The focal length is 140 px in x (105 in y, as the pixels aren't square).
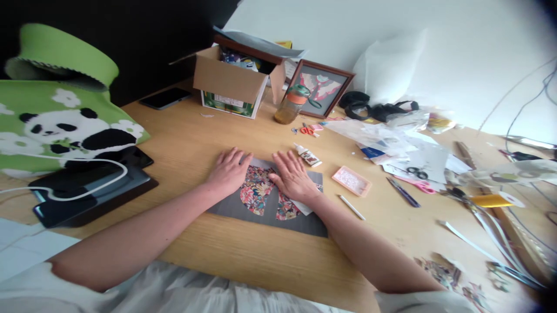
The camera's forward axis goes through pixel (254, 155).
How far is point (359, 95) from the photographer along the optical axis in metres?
0.771

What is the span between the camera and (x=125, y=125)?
283 mm

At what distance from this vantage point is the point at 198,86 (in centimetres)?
36.4

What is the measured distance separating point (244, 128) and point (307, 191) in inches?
12.62

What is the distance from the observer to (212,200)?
250mm

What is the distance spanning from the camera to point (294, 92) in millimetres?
409

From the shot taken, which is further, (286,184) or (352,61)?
(352,61)

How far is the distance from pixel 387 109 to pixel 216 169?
0.945 metres

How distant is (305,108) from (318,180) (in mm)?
427

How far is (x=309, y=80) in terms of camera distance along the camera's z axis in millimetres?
527

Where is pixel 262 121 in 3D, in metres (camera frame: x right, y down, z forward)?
(0.030, -0.168, 0.505)

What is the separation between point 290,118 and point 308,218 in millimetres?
417

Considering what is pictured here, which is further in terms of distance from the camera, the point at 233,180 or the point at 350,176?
the point at 350,176

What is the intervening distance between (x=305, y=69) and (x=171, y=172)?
2.094ft

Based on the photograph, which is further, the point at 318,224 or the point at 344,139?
the point at 344,139

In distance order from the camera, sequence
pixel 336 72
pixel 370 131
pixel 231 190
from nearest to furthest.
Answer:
1. pixel 231 190
2. pixel 336 72
3. pixel 370 131

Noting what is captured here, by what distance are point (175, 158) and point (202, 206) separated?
6.90 inches

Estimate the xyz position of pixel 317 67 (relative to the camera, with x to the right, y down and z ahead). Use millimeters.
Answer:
(233, -433, 499)

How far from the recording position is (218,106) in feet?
1.544

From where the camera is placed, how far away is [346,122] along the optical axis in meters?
0.626

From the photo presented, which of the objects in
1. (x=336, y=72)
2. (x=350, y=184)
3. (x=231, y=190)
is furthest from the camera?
(x=336, y=72)

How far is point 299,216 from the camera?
0.975 ft

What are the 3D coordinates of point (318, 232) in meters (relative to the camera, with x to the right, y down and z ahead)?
(0.133, 0.210, 0.283)
